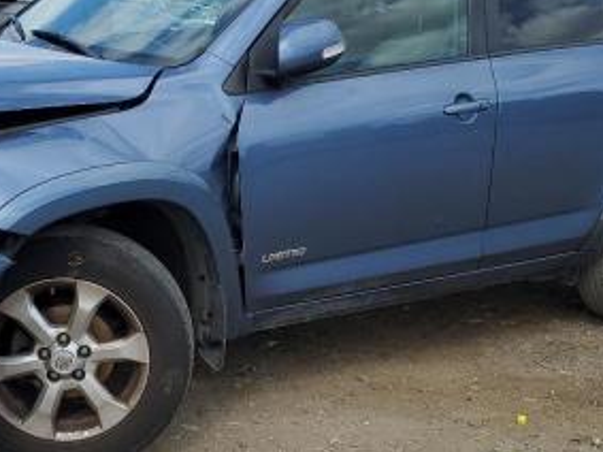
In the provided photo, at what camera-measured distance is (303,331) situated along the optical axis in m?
5.15

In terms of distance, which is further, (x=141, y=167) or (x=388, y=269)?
(x=388, y=269)

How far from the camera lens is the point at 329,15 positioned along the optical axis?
4.20 metres

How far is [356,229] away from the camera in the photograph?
13.9 ft

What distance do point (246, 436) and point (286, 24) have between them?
1366 millimetres

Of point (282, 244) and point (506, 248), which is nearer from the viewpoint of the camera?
point (282, 244)

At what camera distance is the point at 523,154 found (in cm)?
466

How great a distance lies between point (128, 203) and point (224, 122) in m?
0.41

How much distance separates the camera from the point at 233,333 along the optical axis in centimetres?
405

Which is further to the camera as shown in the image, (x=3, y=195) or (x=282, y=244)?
(x=282, y=244)

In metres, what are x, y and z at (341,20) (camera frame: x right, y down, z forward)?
(0.14, -0.71, 4.24)

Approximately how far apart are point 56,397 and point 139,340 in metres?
0.30

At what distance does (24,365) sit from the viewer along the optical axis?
3572 millimetres

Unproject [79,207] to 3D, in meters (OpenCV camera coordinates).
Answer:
(-0.64, -0.05, 3.50)

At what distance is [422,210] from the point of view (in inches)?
173

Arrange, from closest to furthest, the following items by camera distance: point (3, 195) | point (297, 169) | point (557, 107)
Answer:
point (3, 195)
point (297, 169)
point (557, 107)

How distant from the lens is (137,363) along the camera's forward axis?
3682mm

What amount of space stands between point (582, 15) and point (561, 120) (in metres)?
0.51

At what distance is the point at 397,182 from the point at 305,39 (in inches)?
26.5

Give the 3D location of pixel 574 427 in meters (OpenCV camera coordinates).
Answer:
(0.94, 0.70, 4.34)

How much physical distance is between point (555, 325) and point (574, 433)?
3.98 feet

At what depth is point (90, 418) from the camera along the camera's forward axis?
3694 millimetres

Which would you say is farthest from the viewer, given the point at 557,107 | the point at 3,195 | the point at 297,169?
the point at 557,107
